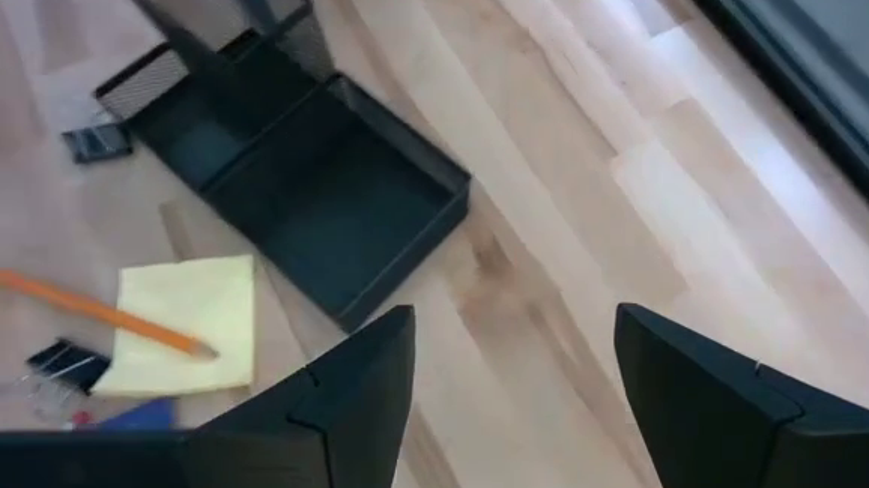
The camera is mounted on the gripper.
Looking at the image, how far left or right of the fingertips is the orange pencil? A rough figure will do.
10 inches left

How far forward until the jaws are level with the orange pencil? A rough figure will do.
~6 inches

